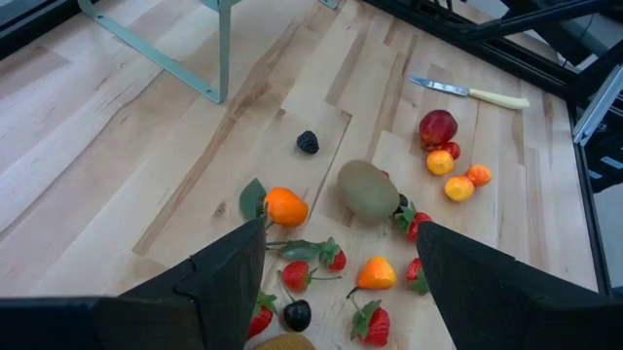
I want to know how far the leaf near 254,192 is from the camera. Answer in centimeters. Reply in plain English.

The camera is separated from the leaf near 254,192 by 32.1 centimeters.

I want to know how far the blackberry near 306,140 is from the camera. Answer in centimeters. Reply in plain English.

The camera is separated from the blackberry near 306,140 by 35.7 centimeters.

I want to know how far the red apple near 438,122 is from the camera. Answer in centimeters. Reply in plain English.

The camera is separated from the red apple near 438,122 by 40.3 centimeters.

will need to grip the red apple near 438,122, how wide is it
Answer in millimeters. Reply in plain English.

The real width of the red apple near 438,122 is roughly 45 millimeters.

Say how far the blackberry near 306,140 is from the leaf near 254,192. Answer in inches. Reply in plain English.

Measured in 3D, the distance from the blackberry near 306,140 to the leaf near 254,192 is 3.4 inches.

